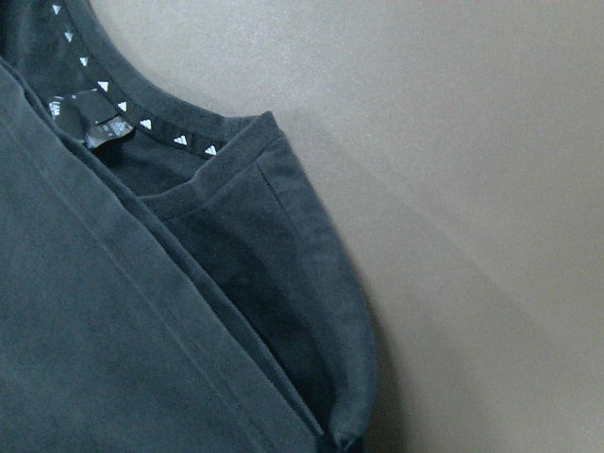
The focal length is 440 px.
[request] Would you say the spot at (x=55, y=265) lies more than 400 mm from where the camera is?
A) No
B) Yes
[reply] A
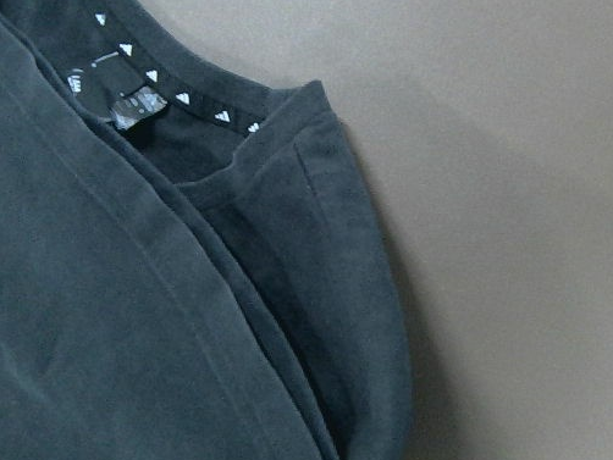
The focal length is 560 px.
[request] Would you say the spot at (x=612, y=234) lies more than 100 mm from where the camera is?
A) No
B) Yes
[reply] B
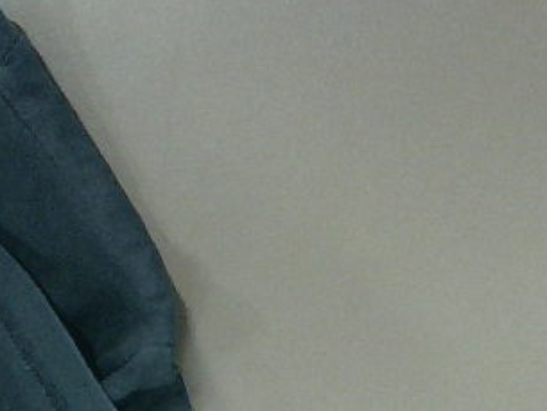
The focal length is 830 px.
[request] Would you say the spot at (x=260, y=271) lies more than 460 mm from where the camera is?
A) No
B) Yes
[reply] A
